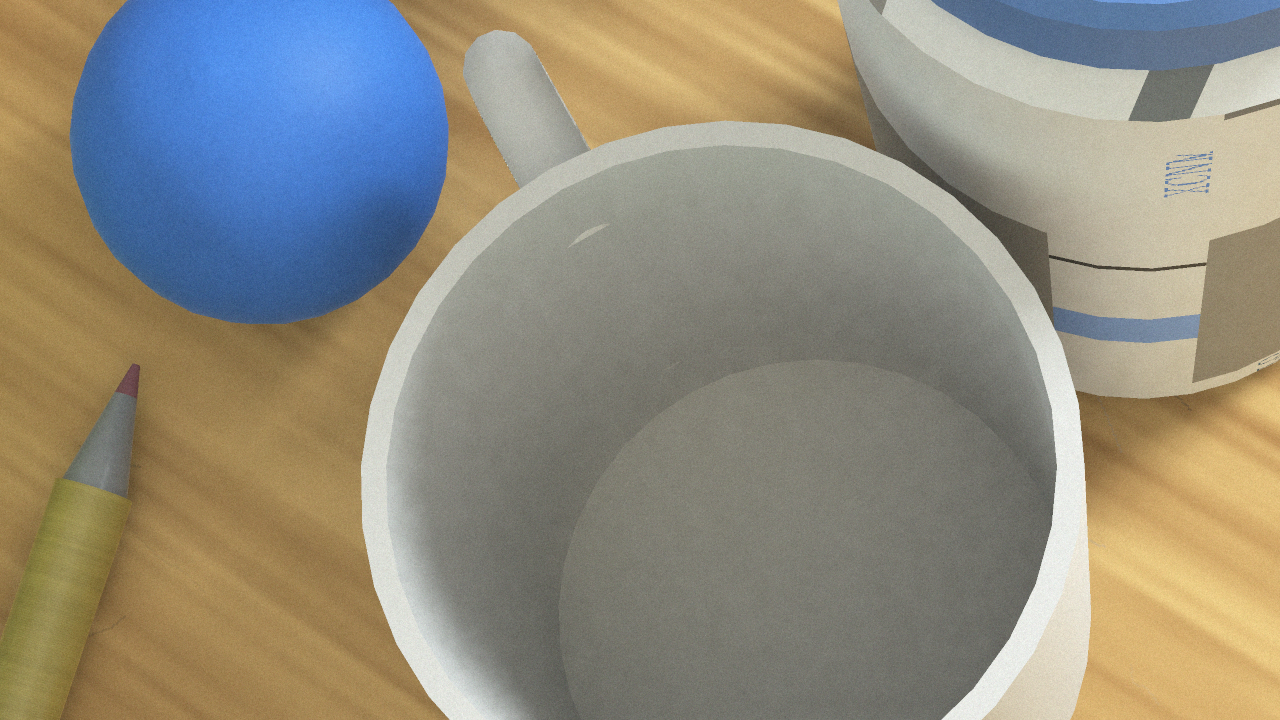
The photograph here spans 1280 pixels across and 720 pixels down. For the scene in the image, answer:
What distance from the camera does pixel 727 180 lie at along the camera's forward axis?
32.1 cm

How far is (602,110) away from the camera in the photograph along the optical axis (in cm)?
42.5

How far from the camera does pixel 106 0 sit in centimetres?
44.5

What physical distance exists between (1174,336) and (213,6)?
143mm

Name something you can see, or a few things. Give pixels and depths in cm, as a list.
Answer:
- mug (725, 439): 40.4 cm

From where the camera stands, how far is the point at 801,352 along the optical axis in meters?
0.400

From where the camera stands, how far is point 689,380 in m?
0.401

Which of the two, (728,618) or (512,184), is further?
(512,184)

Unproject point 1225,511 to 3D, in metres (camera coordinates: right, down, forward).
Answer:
(0.087, 0.022, 0.393)

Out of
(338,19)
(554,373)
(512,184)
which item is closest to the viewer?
(554,373)

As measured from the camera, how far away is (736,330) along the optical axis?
0.385 m

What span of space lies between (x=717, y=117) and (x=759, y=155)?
0.365ft

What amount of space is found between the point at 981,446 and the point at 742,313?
0.150 feet

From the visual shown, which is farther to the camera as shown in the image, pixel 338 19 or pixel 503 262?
pixel 338 19

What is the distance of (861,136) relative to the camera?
41.7cm

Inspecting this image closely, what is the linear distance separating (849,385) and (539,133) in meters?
0.093

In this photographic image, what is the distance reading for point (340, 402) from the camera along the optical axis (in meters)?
0.420

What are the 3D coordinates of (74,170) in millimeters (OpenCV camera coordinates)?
(-84, -28, 395)
